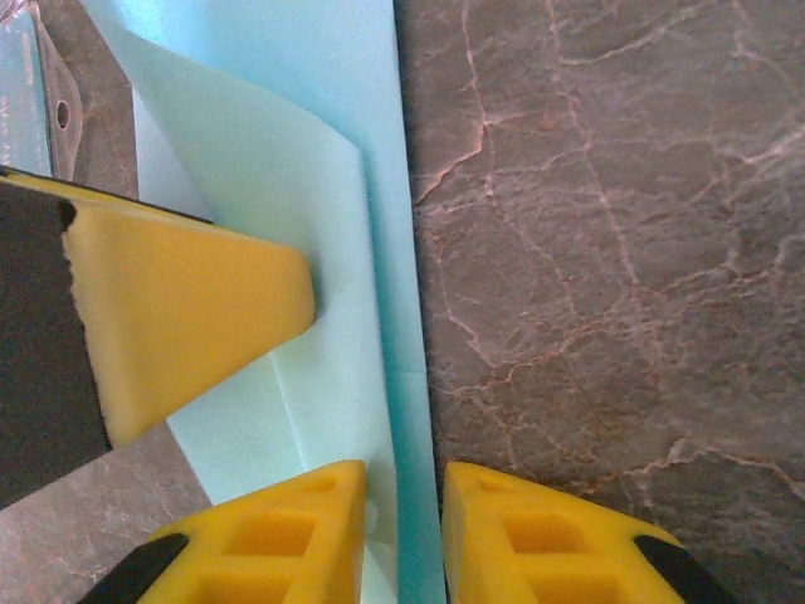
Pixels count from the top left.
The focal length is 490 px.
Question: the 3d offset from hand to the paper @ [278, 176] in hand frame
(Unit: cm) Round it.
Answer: left by 3, up by 5, forward by 3

